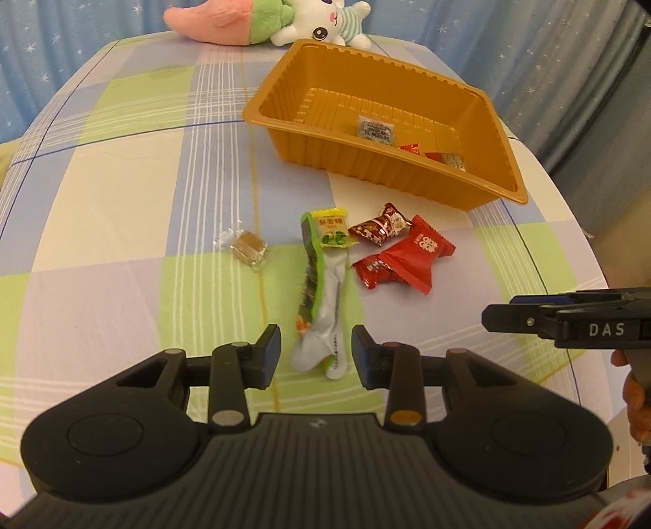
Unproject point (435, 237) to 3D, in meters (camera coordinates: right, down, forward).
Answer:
(0.098, -0.017, 0.240)

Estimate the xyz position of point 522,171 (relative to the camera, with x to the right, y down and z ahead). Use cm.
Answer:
(31.1, -13.3, 37.2)

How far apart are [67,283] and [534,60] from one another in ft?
4.587

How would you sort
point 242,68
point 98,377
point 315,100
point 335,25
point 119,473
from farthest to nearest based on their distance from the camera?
point 335,25 > point 242,68 > point 315,100 > point 98,377 > point 119,473

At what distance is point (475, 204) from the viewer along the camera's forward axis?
0.914ft

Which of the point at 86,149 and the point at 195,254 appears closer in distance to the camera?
the point at 195,254

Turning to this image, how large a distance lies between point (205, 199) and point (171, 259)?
0.215 ft

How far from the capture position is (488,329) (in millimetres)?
180

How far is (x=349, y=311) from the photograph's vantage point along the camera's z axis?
0.731ft

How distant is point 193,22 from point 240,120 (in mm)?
294

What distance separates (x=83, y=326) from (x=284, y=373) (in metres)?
0.161

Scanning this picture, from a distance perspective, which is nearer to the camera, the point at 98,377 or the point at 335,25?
the point at 98,377

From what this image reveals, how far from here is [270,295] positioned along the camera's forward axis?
0.722 feet

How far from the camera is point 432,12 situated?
558 mm

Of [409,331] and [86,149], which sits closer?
[409,331]

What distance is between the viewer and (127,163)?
26.4 centimetres

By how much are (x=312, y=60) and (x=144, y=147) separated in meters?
0.238

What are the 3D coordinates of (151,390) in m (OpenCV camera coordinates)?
(-0.043, 0.034, 0.065)

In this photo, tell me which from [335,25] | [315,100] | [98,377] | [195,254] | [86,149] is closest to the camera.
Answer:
[98,377]

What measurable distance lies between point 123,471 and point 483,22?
1108 millimetres

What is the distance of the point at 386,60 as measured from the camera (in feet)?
1.076

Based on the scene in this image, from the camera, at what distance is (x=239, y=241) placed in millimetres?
224

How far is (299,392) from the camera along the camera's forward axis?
0.187 meters
